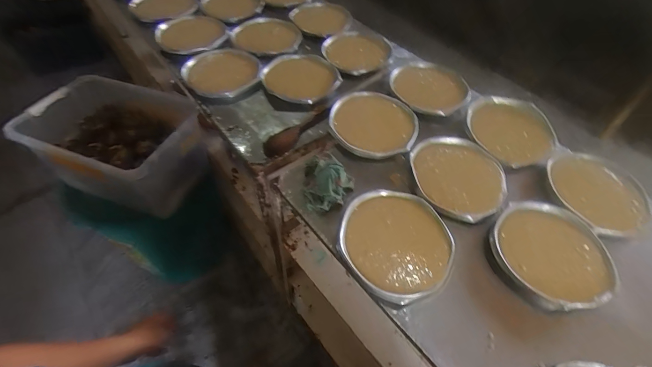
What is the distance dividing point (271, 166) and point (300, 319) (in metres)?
0.861

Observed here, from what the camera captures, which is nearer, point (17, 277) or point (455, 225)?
point (455, 225)

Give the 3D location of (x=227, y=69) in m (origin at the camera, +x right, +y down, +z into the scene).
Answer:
(-0.264, -0.304, 0.862)

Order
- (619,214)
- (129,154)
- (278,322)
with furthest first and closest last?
(278,322), (129,154), (619,214)

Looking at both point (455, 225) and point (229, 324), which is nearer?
point (455, 225)

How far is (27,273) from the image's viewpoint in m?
1.513

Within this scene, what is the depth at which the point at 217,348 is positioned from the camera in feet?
4.133

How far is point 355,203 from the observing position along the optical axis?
609 millimetres

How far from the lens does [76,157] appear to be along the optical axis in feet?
2.588

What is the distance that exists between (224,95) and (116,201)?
0.474 metres

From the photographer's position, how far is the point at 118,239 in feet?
3.459

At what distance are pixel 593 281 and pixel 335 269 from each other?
50.3 centimetres

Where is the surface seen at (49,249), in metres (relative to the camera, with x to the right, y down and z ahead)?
(-1.326, 0.318, 1.545)

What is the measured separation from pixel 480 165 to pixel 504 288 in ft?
0.839

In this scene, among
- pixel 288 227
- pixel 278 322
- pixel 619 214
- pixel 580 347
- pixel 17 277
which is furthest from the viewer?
pixel 17 277

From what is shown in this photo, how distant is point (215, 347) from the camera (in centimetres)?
126.4

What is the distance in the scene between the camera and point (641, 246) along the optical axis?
0.605 metres

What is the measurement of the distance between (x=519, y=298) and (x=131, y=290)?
1.514m

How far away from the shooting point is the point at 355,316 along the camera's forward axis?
733 mm

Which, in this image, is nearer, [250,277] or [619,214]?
[619,214]

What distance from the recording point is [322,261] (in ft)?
2.672

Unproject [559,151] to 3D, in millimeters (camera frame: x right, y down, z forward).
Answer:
(529, -71, 727)

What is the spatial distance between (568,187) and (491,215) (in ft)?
0.666
